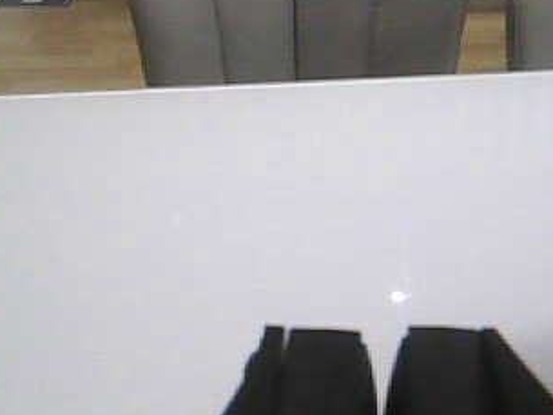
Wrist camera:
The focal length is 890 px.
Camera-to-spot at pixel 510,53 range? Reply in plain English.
Relative to the camera, the spot at pixel 510,53 sits at a depth of 123.6 cm.
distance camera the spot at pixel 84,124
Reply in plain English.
By my estimate, the spot at pixel 84,124 is 82.9 cm from the camera.
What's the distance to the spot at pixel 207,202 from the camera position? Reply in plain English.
The spot at pixel 207,202 lies at roughly 69.8 cm from the camera.
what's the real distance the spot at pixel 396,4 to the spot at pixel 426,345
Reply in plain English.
The actual distance between the spot at pixel 396,4 and the spot at pixel 426,345 is close to 120.2 cm.
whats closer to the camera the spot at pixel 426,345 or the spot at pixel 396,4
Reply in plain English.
Comparing the spot at pixel 426,345 and the spot at pixel 396,4, the smaller distance from the camera belongs to the spot at pixel 426,345.
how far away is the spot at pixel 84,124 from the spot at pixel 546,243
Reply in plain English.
A straight line from the spot at pixel 546,243 to the spot at pixel 84,124 would be 43.2 cm long.
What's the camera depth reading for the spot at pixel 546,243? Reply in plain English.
The distance from the camera to the spot at pixel 546,243 is 62.1 cm.
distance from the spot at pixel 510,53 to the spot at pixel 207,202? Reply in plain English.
The distance of the spot at pixel 510,53 from the spot at pixel 207,202 is about 69.6 cm.
